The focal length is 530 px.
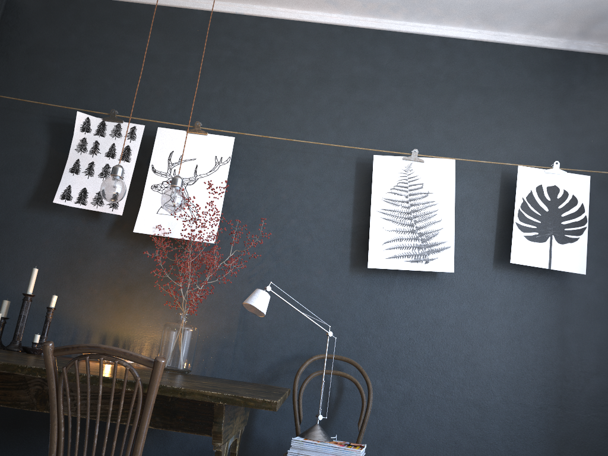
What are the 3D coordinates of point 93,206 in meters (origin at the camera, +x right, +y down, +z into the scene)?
(-1.18, -0.17, 2.95)

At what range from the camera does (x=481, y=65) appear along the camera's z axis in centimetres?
325

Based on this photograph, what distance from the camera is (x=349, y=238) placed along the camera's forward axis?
2.99 meters

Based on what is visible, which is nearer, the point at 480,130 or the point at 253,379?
the point at 253,379

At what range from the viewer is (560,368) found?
2.80 metres

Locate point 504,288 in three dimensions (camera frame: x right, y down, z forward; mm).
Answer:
(1108, 287, 2910)

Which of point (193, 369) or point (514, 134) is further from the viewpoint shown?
point (514, 134)

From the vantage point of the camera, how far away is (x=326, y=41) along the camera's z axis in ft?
10.8

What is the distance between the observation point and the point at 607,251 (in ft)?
9.70

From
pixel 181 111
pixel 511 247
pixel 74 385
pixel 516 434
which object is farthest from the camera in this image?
pixel 181 111

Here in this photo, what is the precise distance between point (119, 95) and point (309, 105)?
117 cm

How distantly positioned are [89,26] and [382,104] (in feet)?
6.30

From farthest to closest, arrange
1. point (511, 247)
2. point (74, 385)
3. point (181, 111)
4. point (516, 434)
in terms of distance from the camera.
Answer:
1. point (181, 111)
2. point (511, 247)
3. point (516, 434)
4. point (74, 385)

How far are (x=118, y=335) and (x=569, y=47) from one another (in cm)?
318

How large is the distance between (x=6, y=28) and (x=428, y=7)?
8.68 ft

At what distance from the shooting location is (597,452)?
2700 millimetres

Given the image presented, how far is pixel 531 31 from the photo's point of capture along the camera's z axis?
3.23 metres

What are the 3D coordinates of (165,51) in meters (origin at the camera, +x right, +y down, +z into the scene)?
(-0.87, -1.15, 3.30)

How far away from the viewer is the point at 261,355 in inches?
112

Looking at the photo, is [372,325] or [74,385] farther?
[372,325]

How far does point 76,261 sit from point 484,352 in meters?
2.31

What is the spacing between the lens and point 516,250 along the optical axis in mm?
2851

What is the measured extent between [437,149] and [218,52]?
1.48 metres
